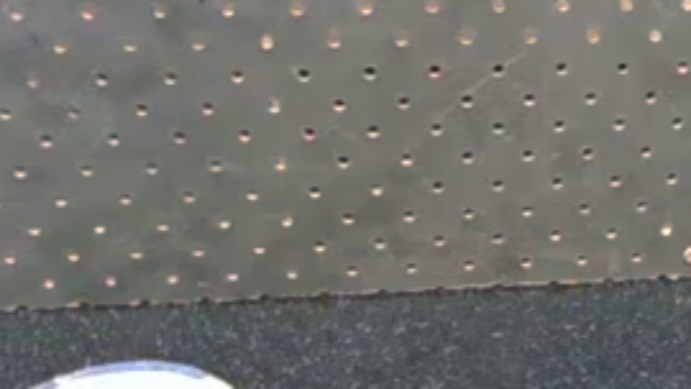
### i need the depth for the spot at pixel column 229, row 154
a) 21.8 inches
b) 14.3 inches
b) 14.3 inches

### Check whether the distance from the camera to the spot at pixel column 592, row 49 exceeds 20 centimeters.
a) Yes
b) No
a) Yes

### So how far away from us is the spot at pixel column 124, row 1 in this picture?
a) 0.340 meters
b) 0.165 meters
a) 0.340 meters

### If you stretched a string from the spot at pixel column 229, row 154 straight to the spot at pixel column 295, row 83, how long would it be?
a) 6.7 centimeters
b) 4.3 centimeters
b) 4.3 centimeters

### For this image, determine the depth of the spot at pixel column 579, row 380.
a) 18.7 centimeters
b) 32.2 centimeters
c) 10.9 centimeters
b) 32.2 centimeters

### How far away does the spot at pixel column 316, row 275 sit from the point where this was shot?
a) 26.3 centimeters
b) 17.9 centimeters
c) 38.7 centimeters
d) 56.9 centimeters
c) 38.7 centimeters

